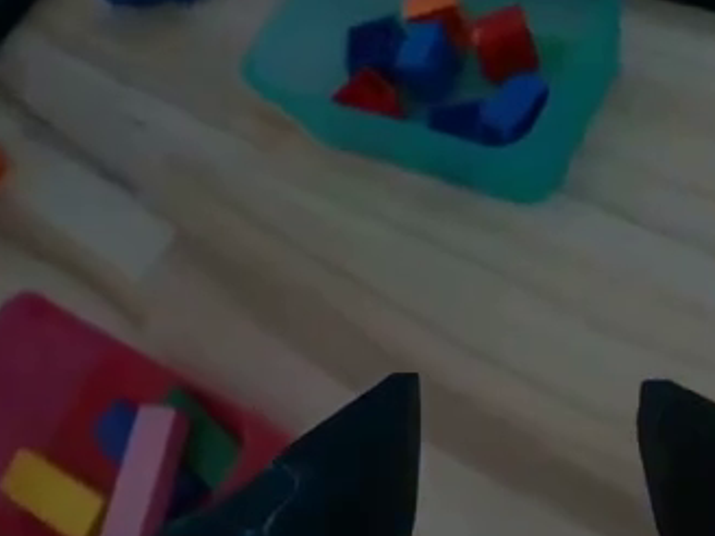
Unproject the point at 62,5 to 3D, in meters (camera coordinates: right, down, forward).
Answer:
(-0.244, -0.221, 0.644)

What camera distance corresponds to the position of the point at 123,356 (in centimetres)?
43.2

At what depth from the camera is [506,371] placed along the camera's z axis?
334 mm

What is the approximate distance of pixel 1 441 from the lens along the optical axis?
1.381 feet

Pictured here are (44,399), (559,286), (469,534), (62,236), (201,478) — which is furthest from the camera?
(62,236)

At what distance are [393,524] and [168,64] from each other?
0.51 m

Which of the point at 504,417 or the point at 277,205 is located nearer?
the point at 504,417

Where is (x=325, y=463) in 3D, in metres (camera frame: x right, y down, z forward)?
(-0.003, 0.020, 0.075)

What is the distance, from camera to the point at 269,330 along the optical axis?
0.41 m

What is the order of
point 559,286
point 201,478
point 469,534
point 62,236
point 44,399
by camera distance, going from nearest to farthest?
point 469,534, point 559,286, point 201,478, point 44,399, point 62,236

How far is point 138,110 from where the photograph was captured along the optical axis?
53.9 cm

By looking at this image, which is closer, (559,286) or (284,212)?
(559,286)

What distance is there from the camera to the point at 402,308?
375mm

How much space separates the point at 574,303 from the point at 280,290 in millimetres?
169

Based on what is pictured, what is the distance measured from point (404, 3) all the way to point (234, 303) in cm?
20.1

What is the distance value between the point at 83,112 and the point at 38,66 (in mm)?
88

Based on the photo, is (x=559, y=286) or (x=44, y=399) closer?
(x=559, y=286)

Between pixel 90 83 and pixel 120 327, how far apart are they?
221 mm

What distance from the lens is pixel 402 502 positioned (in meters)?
0.09

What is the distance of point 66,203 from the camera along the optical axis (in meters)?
0.53

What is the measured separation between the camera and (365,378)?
0.37 metres

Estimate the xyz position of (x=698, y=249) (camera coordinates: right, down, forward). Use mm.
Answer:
(161, -9, 314)

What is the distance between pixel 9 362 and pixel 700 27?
1.369 ft
